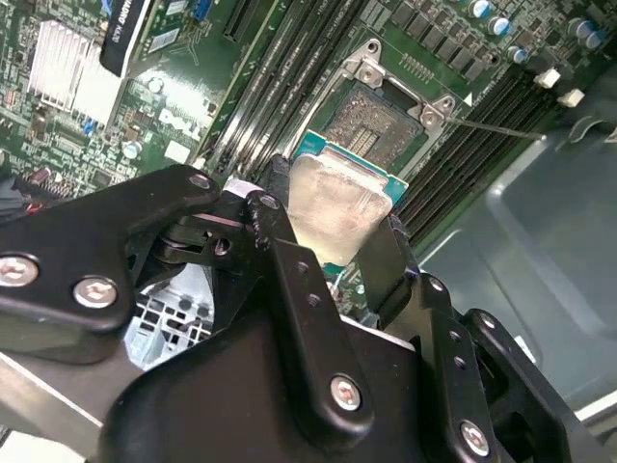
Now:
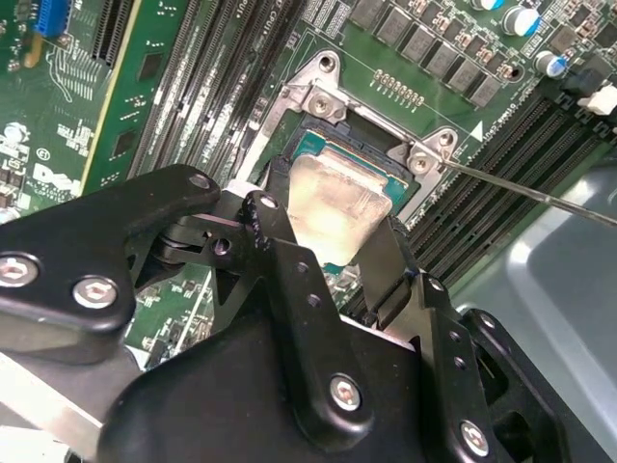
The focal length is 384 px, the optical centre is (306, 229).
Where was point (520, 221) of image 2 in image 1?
[496, 166]
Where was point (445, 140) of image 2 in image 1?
[447, 104]
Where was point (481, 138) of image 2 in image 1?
[471, 104]
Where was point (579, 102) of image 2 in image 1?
[534, 79]
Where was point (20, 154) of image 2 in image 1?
[154, 101]
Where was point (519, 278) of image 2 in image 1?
[498, 210]
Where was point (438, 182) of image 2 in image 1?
[440, 135]
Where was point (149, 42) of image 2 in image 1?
[269, 27]
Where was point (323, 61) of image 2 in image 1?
[370, 46]
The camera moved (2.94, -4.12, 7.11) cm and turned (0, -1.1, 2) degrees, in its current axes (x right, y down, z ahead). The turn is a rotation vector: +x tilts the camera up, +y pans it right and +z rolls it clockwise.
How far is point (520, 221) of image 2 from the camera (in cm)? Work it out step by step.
Same point in image 1: (496, 166)
Lens distortion: small
Without the rotation = (496, 166) rotated by (0, 1.1, -2) degrees = (503, 159)
Shift in y = 159 - 221 = -62 px
Pixels from centre = 159 - 229 = -70 px
Depth = (focal length × move down - pixels from centre × move ahead) / shift = (384 × (-4.12) - (-70) × 7.11) / (-62) = (-1582.08 - (-497.7)) / (-62) = -1084.38 / (-62) = 17.5 cm
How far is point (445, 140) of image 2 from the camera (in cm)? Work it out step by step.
Same point in image 1: (447, 104)
Lens distortion: small
Without the rotation = (447, 104) rotated by (0, 1.1, -2) degrees = (451, 98)
Shift in y = 98 - 140 = -42 px
Pixels from centre = 98 - 229 = -131 px
Depth = (focal length × move down - pixels from centre × move ahead) / shift = (384 × (-4.12) - (-131) × 7.11) / (-42) = (-1582.08 - (-931.41)) / (-42) = -650.67 / (-42) = 15.5 cm
